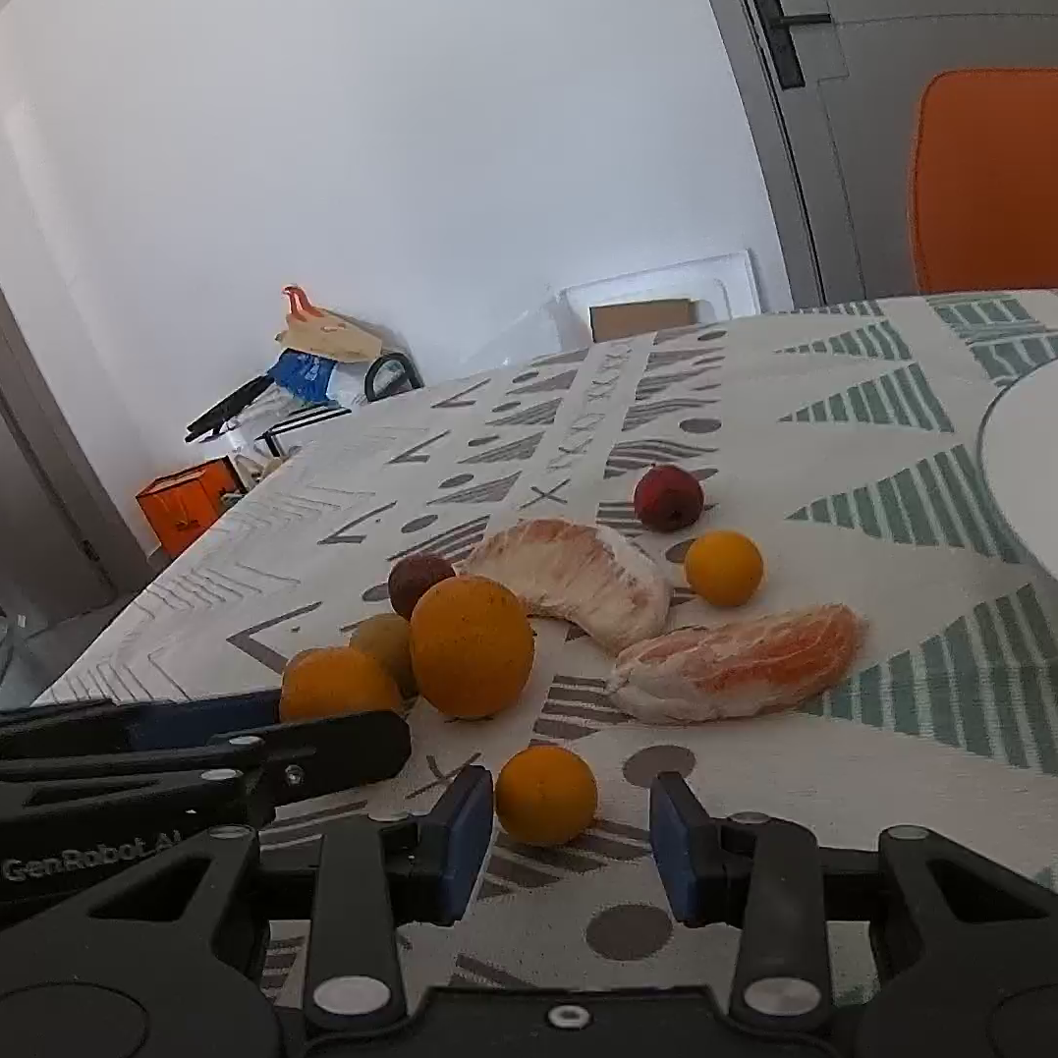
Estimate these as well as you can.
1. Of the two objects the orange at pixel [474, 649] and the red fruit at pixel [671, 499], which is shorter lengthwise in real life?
The red fruit
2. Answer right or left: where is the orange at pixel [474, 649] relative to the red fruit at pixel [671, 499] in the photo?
Left
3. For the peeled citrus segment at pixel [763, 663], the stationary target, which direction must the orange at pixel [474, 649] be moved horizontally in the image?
Right
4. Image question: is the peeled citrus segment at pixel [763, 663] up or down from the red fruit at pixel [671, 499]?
Down
